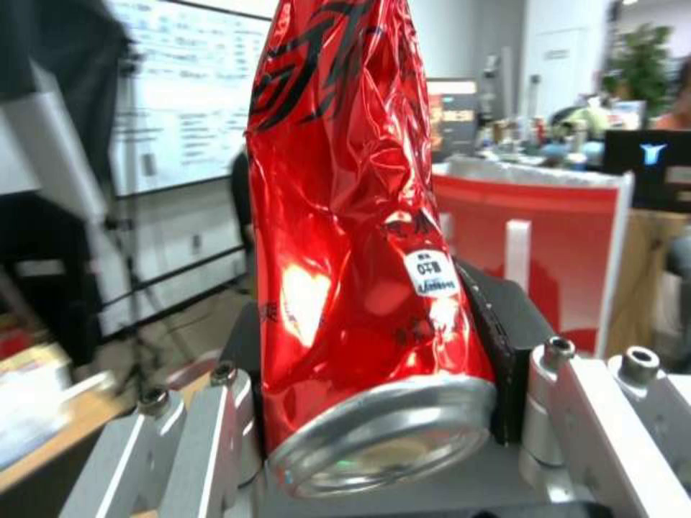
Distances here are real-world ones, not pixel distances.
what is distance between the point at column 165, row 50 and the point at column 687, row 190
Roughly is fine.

Close to 2.7 m.

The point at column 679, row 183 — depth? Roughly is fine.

Its depth is about 1.3 m.

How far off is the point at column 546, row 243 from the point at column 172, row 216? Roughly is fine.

Approximately 2.6 m.

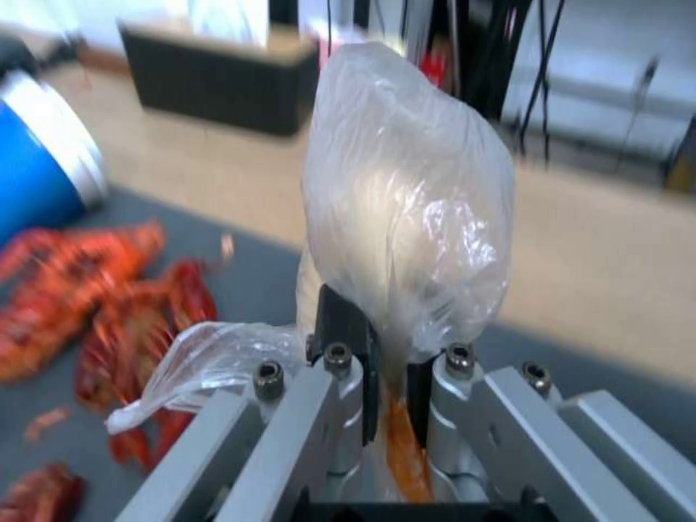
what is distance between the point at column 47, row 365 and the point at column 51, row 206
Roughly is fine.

Close to 0.1 m.

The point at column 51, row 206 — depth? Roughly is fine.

Its depth is about 0.3 m.

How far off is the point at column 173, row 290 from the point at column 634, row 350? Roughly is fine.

Approximately 0.4 m.

